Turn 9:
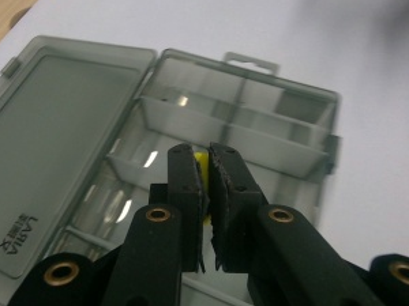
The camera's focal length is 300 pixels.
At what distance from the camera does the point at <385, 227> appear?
Depth: 215 mm.
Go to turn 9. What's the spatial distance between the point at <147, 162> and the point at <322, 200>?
approx 130 mm
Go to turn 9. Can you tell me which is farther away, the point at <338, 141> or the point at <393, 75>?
The more distant is the point at <393, 75>.
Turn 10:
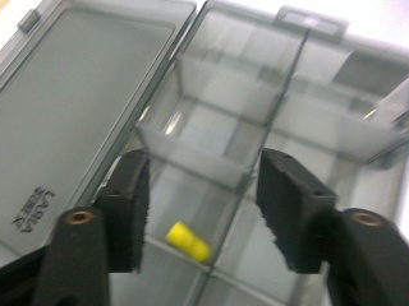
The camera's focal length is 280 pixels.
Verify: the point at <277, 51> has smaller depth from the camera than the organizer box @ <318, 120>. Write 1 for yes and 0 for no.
0
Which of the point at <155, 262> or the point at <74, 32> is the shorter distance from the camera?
The point at <155, 262>, by the look of it.
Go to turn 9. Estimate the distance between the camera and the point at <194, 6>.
About 309 mm from the camera.
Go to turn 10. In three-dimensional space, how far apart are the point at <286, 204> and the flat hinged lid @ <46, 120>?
Somewhere around 176 mm.
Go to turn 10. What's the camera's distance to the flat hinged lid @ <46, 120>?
It's about 188 mm away.
